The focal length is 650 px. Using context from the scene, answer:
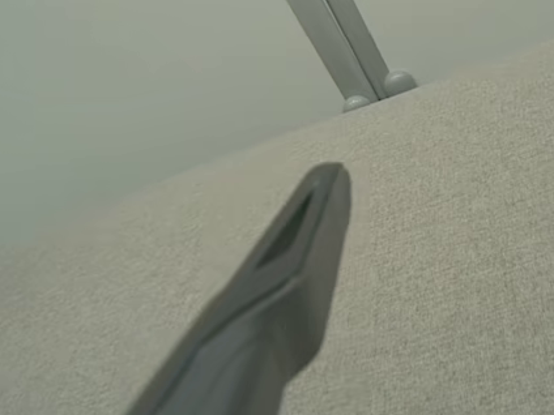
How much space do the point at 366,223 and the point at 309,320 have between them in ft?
0.879

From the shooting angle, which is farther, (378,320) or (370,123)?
(370,123)

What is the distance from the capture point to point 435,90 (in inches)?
17.59

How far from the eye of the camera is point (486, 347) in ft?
0.823

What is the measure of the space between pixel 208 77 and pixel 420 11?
0.270 metres

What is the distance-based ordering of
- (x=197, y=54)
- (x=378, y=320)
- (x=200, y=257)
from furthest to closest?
(x=197, y=54)
(x=200, y=257)
(x=378, y=320)

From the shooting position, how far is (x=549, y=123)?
0.335 metres

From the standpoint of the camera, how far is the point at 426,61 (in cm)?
77.3

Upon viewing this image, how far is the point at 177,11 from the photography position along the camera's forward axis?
773mm

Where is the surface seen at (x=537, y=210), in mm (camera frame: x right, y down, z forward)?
(121, 3, 287)

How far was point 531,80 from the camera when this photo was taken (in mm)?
388

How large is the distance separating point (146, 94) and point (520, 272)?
0.657 m

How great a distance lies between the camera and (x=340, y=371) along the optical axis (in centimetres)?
28.5

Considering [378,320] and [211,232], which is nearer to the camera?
[378,320]

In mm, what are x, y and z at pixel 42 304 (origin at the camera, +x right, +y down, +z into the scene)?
(-147, 61, 484)

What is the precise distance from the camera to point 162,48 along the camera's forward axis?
804 mm

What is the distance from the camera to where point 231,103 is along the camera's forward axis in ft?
2.745

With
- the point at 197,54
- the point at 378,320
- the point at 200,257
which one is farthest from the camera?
the point at 197,54

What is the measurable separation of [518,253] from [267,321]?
0.218m

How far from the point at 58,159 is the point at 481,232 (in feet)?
2.390

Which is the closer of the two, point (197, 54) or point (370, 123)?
point (370, 123)

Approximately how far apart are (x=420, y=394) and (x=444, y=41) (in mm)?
586

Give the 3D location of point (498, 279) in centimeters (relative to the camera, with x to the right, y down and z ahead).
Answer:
(9.4, 3.3, 27.0)
